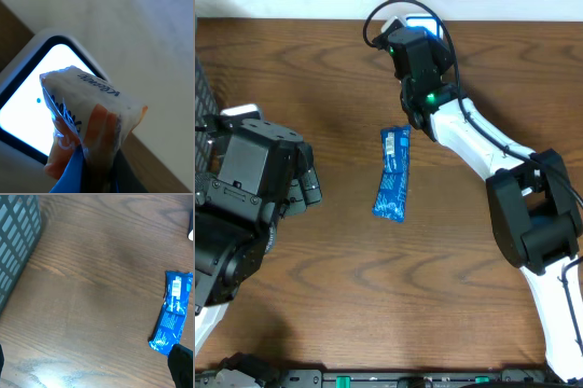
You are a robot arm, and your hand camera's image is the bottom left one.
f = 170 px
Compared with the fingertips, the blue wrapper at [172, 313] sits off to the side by eight inches to the right.
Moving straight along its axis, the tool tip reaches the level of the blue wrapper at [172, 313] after ten inches.
